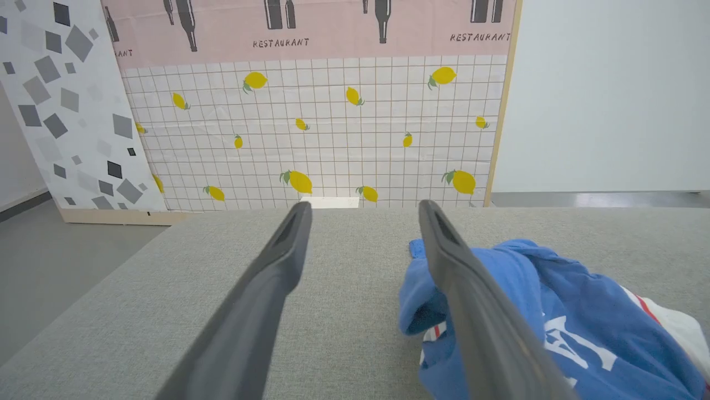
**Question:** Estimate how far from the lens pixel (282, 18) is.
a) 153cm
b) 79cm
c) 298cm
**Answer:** b

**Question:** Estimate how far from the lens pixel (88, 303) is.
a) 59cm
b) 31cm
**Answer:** b

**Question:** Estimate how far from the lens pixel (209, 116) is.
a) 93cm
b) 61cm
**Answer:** a

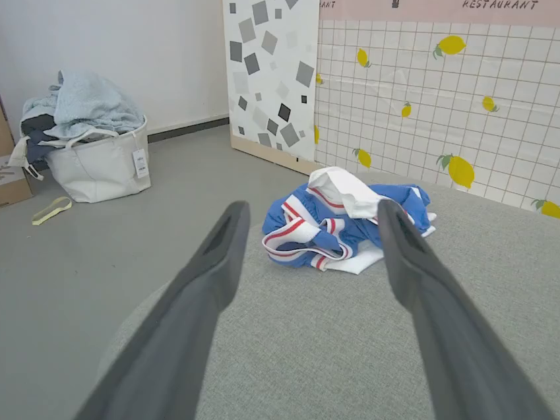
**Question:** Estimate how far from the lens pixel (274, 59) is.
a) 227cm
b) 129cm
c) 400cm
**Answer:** b

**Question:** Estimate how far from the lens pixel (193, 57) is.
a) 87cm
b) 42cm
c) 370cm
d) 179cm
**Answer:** d

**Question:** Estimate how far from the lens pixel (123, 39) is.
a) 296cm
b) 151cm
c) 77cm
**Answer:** b

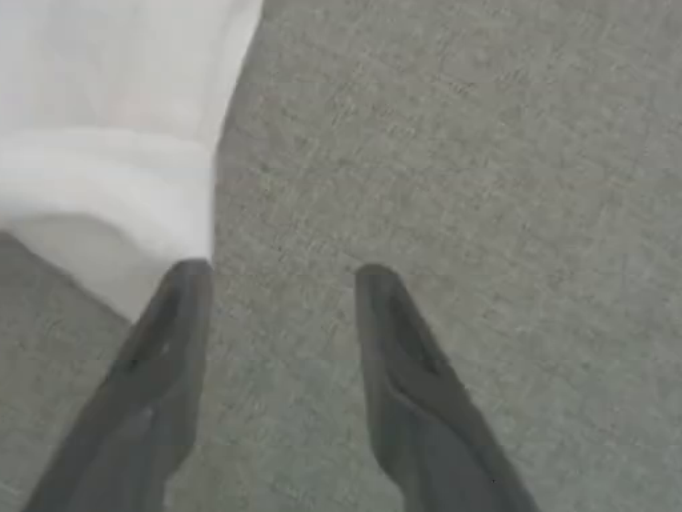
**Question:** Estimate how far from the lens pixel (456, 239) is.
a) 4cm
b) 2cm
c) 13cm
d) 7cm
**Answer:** c

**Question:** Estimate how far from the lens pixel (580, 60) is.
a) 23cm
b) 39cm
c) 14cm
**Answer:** c

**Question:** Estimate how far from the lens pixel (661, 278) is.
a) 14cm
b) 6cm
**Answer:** a

